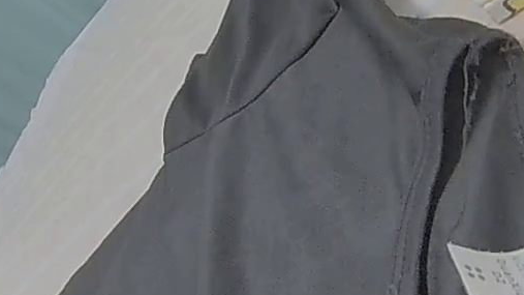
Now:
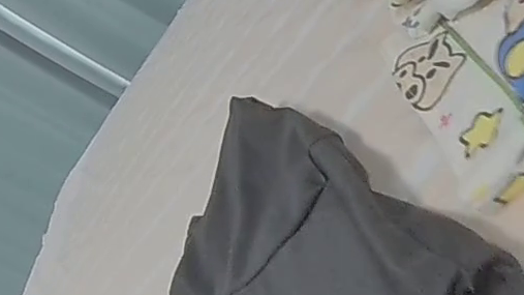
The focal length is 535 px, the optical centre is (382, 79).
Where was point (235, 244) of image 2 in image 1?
[237, 72]
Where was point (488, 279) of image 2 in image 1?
[492, 57]
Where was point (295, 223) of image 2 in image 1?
[301, 47]
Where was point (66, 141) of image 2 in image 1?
[65, 21]
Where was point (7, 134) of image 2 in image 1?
[7, 8]
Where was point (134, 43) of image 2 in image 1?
out of view
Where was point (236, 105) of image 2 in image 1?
out of view
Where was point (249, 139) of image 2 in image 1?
out of view
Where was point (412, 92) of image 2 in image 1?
out of view
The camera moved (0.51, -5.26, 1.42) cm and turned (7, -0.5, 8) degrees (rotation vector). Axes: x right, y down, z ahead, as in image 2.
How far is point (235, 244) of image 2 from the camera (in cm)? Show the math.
In image 1: (237, 72)
Lens distortion: too large to triangulate
Estimated depth ≈ 31.1 cm
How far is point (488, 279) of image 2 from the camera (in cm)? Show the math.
In image 1: (492, 57)
Lens distortion: too large to triangulate
Estimated depth ≈ 16.3 cm
